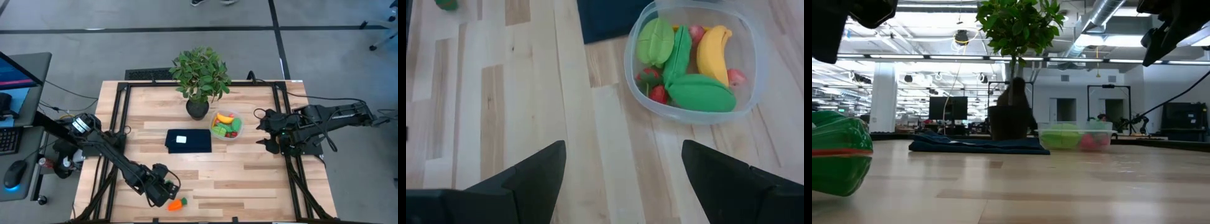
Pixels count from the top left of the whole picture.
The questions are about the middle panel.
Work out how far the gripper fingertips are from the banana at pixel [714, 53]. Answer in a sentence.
The gap between the jaw tips and the banana at pixel [714, 53] is about 23.2 cm.

